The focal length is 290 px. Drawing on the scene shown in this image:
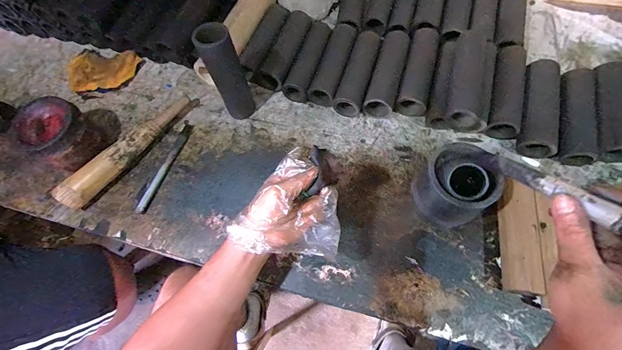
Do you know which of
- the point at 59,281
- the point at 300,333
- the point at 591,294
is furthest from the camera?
the point at 300,333

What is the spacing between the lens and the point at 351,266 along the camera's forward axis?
1.525 ft

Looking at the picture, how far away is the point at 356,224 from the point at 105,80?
604mm

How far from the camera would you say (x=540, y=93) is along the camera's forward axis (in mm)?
520

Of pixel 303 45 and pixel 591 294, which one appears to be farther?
pixel 303 45

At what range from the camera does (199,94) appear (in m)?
0.615

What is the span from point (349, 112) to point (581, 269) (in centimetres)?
40.7

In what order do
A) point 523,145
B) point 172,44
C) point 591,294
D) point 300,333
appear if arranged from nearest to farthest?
point 591,294, point 523,145, point 172,44, point 300,333

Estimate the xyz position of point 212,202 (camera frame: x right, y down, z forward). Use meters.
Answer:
(-0.176, 0.048, 0.516)

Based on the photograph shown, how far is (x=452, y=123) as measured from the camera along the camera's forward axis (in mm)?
499

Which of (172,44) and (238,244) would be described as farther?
(172,44)

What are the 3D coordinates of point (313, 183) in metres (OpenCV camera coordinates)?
(0.003, 0.011, 0.377)

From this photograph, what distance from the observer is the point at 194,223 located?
1.634 feet

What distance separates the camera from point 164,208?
510mm

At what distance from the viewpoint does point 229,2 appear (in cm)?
64.6

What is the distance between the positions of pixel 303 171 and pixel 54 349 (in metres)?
0.563

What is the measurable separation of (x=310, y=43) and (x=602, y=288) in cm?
57.9

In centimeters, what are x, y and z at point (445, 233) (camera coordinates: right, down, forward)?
(22.3, 9.7, 47.9)

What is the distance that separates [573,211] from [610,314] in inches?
3.08

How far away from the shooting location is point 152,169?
1.757 feet

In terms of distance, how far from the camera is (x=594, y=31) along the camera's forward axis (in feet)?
1.964

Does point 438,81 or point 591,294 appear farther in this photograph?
point 438,81

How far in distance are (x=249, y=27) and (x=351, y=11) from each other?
0.737ft
